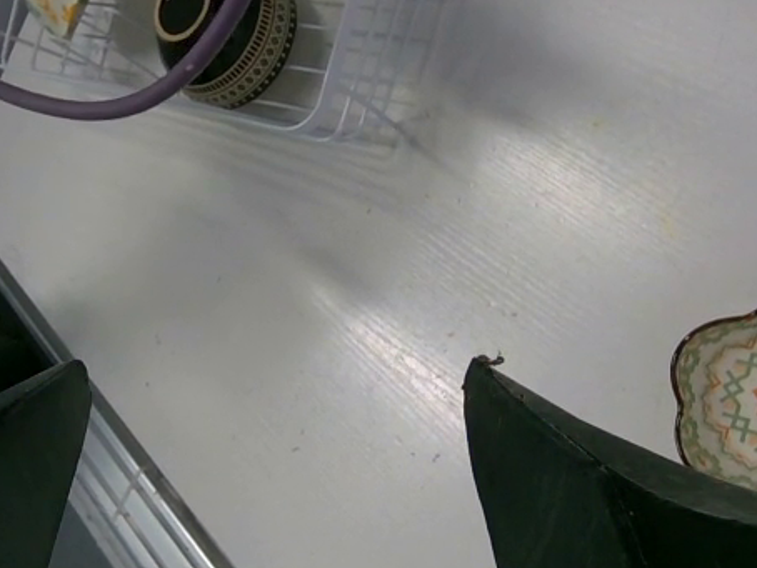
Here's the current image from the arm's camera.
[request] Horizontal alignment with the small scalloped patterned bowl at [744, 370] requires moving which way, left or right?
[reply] The small scalloped patterned bowl at [744, 370]? right.
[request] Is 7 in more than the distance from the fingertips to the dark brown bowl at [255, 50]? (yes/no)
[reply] no
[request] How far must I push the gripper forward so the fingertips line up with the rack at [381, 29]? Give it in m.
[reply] The rack at [381, 29] is 0.362 m ahead.
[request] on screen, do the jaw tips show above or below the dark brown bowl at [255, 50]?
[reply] The jaw tips appear below the dark brown bowl at [255, 50] in the image.
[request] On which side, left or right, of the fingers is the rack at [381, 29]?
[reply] I'd say right.
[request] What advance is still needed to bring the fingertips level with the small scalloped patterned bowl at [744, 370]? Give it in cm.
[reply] The small scalloped patterned bowl at [744, 370] is 10.0 cm ahead.
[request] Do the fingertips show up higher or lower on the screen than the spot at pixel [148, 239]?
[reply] In the camera image, the fingertips appear lower than the spot at pixel [148, 239].
